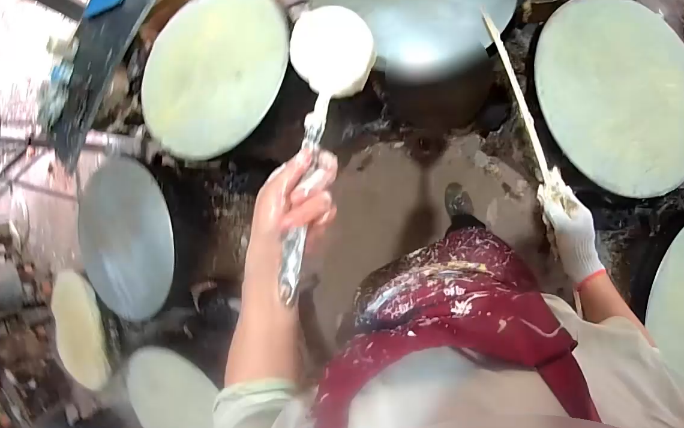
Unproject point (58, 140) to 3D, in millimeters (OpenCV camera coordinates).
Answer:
(-847, -216, 843)

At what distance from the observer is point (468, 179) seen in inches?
51.53

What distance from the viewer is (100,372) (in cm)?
85.1

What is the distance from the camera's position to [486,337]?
10.87 inches

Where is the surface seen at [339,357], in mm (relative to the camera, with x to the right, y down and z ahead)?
(-4, 133, 327)

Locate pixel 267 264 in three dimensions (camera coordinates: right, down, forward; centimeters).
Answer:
(-7.2, 4.9, 35.1)

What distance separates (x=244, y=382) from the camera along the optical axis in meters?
0.375

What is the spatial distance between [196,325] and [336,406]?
0.729 metres

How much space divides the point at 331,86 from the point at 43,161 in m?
2.596

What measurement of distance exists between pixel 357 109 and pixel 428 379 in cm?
111.9

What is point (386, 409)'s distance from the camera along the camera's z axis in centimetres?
22.9

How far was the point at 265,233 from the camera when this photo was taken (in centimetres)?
34.5

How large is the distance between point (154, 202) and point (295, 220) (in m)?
0.522

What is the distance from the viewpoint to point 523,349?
0.244 m

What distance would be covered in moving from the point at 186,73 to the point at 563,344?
796 millimetres

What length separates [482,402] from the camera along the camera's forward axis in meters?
0.209

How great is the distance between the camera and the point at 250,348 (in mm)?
374
